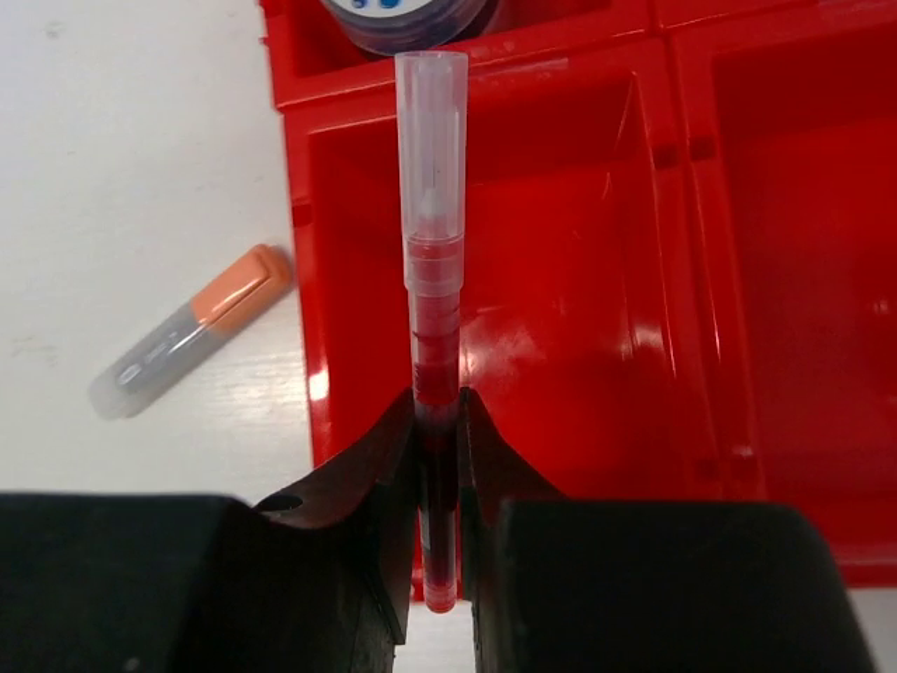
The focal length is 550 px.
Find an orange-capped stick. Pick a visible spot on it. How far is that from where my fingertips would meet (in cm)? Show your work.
Where the fingertips would meet: pixel (439, 403), depth ≈ 14.9 cm
Orange-capped stick: pixel (254, 281), depth ≈ 24.3 cm
Ahead = object depth − fingertip depth = 24.3 − 14.9 = 9.4 cm
Right of the fingertips ≈ -8.5 cm
Down from the fingertips ≈ -4.2 cm
Distance = √(ahead² + right² + down²) = √(9.4² + (-8.5)² + (-4.2)²) = 13.4 cm
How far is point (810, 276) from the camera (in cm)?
21.2
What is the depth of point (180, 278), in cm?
26.8
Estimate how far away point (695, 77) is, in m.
0.151
